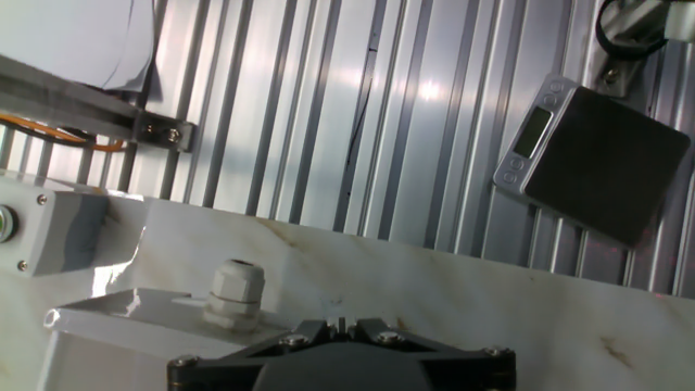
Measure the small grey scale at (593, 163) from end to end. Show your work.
Actual size: about 12.4 cm
Edges: (520, 128), (663, 198)
Apparent size = sqrt((663 - 520)^2 + (198 - 128)^2) = 159 px
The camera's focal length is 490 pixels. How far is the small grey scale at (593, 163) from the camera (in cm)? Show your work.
Depth = focal length * actual size / apparent size = 490 * 12.4 / 159 = 38.2 cm
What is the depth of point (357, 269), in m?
0.426
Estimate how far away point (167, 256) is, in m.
0.441
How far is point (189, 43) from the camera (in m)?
0.452
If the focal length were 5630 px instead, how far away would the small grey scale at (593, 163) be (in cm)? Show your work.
Depth = focal length * actual size / apparent size = 5630 * 12.4 / 159 = 439.1 cm
